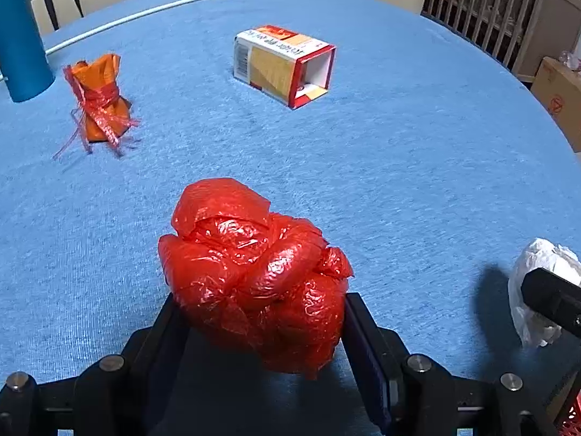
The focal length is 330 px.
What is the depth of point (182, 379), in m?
0.14
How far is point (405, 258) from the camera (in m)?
0.18
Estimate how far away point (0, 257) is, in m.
0.18
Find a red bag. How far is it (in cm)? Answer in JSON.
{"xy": [254, 277], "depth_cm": 9.7}
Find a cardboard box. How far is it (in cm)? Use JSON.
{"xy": [281, 62], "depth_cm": 25.4}
